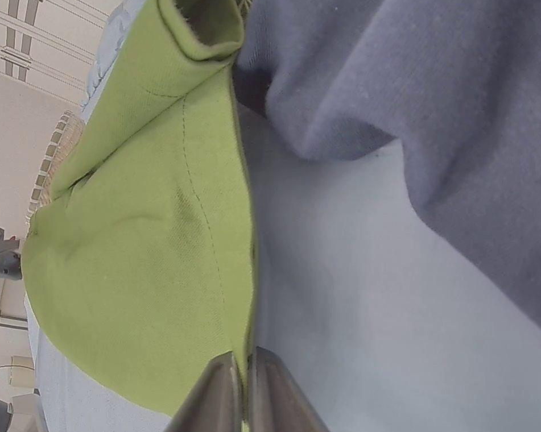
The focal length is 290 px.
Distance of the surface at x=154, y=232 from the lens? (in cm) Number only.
12.0
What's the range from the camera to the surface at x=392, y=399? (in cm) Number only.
7.2
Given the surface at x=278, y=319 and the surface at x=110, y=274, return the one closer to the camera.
surface at x=278, y=319
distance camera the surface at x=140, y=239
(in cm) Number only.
12.7
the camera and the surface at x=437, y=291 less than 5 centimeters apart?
No.
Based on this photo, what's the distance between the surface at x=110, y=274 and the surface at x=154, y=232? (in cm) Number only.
5.1
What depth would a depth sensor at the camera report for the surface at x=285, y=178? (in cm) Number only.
12.0
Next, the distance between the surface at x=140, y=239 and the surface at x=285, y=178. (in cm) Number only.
7.1
